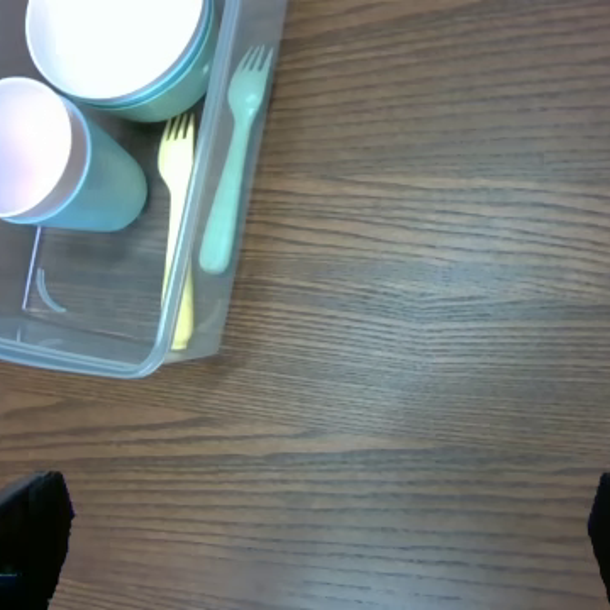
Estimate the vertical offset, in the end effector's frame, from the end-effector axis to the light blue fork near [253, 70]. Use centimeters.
Shift 6.2cm up.
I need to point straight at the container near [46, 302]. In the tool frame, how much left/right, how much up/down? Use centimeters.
Shift 20.2cm left and 9.3cm down.
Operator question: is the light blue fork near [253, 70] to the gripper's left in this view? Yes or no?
Yes.
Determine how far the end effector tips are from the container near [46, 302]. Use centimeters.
About 36.4cm straight-line.
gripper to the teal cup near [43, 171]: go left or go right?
The answer is left.
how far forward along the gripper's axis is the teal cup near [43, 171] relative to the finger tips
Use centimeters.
Roughly 21.7cm ahead of the tips.
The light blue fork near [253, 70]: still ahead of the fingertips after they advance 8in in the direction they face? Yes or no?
Yes.
